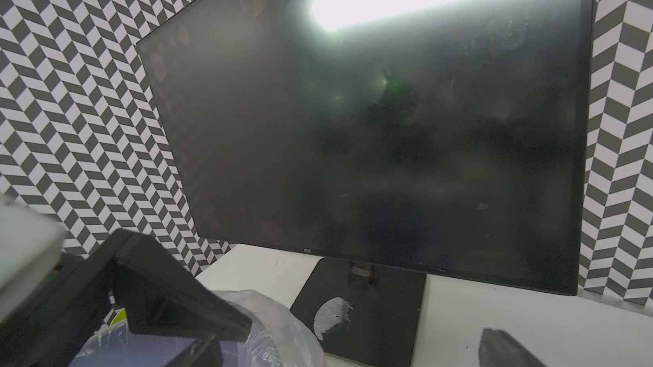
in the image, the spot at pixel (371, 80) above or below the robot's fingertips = above
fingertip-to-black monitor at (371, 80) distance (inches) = 9.2
